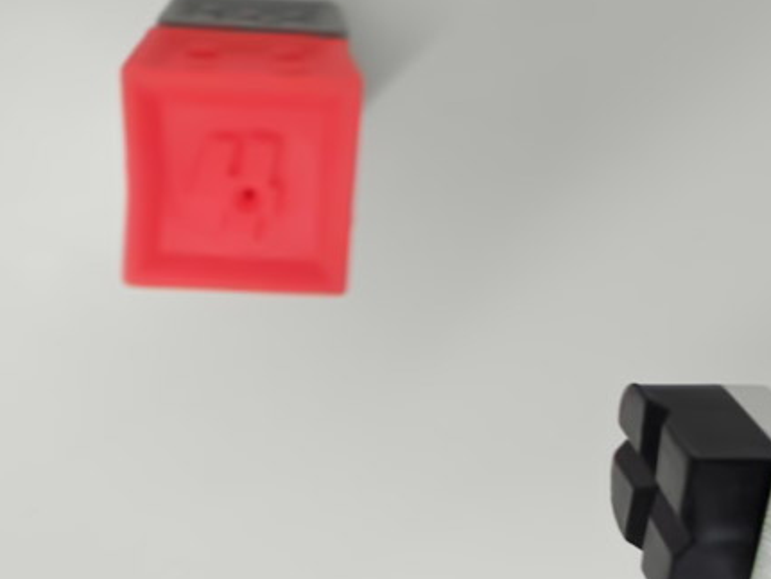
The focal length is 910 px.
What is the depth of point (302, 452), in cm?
35.0
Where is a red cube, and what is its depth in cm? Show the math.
Position in the image: (244, 106)
Edge pixels: (128, 138), (355, 149)
Size in pixels = sqrt((355 - 128)^2 + (149 - 138)^2) = 227 px
True size ≈ 5.1 cm
Distance = focal length * true size / size in pixels = 910 * 5.1 / 227 = 20.4 cm
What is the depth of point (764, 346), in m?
0.338
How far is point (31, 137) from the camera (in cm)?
31.1
